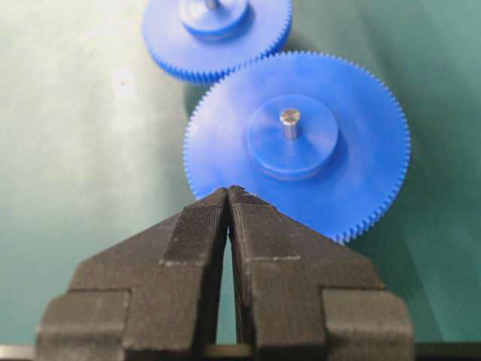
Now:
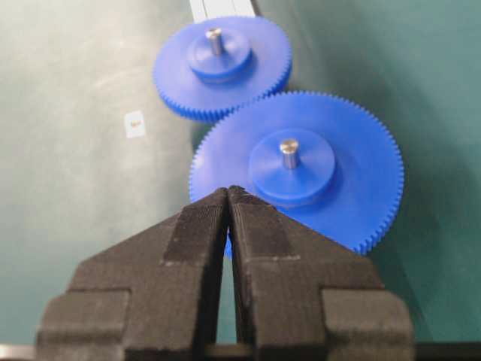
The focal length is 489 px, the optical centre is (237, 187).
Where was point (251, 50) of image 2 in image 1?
[248, 4]
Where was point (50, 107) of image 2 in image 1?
[33, 63]
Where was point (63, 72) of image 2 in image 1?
[45, 23]
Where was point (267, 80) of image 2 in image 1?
[266, 38]
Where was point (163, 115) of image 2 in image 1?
[154, 73]
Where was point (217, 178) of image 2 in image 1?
[213, 148]
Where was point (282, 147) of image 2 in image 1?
[282, 117]
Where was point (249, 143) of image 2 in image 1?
[247, 109]
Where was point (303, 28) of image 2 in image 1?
out of view
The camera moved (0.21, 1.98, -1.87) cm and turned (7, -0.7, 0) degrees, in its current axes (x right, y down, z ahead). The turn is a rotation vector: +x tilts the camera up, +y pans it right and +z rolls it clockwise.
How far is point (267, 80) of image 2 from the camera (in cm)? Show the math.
Same point in image 1: (266, 38)
Lens distortion: small
Corrected for the turn = (266, 38) rotated by (-7, 0.7, 0) degrees = (271, 101)
Shift in y = 101 − 80 = 21 px
Pixels from centre = 101 − 187 = -86 px
Depth = (focal length × move down − pixels from centre × move ahead) / shift = (489 × 1.98 − (-86) × (-1.87)) / 21 = (968.22 − 160.82) / 21 = 807.4 / 21 = 38.4 cm
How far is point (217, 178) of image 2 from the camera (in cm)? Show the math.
Same point in image 1: (213, 148)
Lens distortion: small
Corrected for the turn = (213, 148) rotated by (-7, 0.7, 0) degrees = (219, 208)
Shift in y = 208 − 178 = 30 px
Pixels from centre = 208 − 187 = 21 px
Depth = (focal length × move down − pixels from centre × move ahead) / shift = (489 × 1.98 − 21 × (-1.87)) / 30 = (968.22 − (-39.27)) / 30 = 1007.49 / 30 = 33.6 cm
